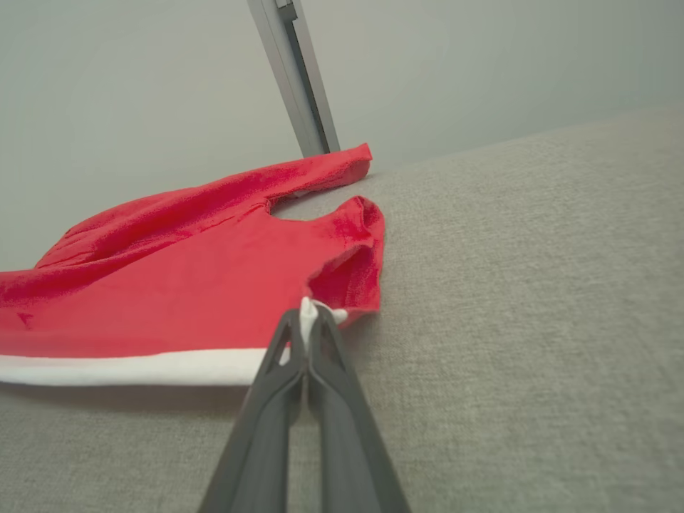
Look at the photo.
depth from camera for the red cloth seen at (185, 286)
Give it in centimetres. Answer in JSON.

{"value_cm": 20.4}

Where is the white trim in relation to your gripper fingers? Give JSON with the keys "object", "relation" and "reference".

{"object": "white trim", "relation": "at the tips of", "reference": "gripper fingers"}

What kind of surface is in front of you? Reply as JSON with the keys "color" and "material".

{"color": "grey", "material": "fabric"}

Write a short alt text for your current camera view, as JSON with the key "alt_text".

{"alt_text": "A gripper's two fingers at the white edge of a crumpled red garment or cloth lying on a grey fabric surface"}

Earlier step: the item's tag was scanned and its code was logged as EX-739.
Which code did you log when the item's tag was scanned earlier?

The code logged from the tag was EX-739.

